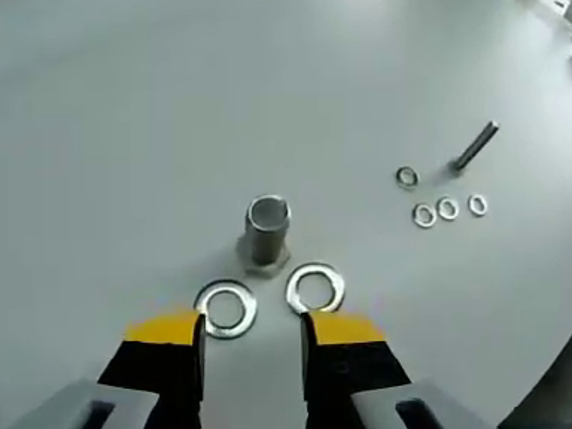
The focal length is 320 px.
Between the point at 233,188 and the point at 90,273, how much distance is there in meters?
0.109

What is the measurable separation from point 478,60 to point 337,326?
0.371m

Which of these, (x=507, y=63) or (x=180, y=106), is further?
(x=507, y=63)

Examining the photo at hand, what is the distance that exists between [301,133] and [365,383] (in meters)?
0.184

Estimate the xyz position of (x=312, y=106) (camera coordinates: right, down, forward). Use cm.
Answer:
(2.2, -8.4, 23.6)

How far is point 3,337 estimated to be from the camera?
0.457 ft

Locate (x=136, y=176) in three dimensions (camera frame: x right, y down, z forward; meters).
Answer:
(-0.102, -0.025, 0.198)

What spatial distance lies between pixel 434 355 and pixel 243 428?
0.396 feet

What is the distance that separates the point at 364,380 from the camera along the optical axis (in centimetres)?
7.5

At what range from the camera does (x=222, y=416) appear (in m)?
0.147

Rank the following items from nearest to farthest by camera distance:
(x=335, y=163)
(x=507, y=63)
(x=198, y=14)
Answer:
(x=335, y=163), (x=198, y=14), (x=507, y=63)

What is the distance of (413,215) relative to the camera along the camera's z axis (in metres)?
0.207

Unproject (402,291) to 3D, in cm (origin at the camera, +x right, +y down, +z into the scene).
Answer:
(7.4, 4.9, 18.6)

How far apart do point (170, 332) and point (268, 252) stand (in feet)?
0.241

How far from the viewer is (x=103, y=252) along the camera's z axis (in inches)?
6.88

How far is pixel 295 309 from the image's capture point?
17.5 cm

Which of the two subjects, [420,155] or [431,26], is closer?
[420,155]

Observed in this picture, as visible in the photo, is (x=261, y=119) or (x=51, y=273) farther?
(x=261, y=119)

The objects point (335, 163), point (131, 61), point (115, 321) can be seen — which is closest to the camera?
point (115, 321)

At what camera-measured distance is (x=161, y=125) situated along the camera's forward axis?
8.52 inches

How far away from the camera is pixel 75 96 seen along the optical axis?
0.729ft

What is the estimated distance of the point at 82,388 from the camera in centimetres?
5.3

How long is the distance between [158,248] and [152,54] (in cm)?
18.9
